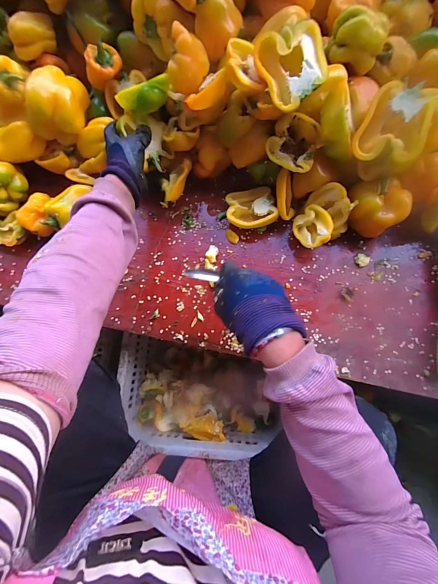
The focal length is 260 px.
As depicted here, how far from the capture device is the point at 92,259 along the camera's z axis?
0.312 m

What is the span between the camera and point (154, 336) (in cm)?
45.9

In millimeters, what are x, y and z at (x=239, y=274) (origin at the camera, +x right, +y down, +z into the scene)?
(25, -22, 314)

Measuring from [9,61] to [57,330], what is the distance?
0.549m

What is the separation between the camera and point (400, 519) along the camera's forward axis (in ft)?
0.793

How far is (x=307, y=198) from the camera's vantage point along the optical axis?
0.469 m

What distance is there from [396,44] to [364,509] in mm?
645

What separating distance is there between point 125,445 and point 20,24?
31.26 inches

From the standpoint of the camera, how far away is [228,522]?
274 millimetres

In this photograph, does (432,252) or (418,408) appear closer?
(432,252)

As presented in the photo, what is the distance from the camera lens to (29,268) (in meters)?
0.279

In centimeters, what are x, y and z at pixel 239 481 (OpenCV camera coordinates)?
(3.3, 31.1, 42.1)

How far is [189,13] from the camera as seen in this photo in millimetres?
428

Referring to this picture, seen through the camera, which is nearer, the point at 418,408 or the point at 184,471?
the point at 184,471

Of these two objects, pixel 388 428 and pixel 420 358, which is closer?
pixel 388 428

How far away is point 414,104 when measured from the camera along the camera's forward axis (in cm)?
36.8

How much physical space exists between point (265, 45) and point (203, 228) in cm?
28.7

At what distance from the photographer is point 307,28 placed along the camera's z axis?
0.359 metres

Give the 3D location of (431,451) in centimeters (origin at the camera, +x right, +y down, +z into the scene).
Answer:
(62.7, 47.0, 75.7)

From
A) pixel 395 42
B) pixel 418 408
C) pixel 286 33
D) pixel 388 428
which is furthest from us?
pixel 418 408

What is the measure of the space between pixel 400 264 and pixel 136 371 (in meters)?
0.574

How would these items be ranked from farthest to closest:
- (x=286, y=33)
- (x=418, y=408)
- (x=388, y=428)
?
(x=418, y=408) > (x=286, y=33) > (x=388, y=428)

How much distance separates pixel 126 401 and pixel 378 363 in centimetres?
48.1
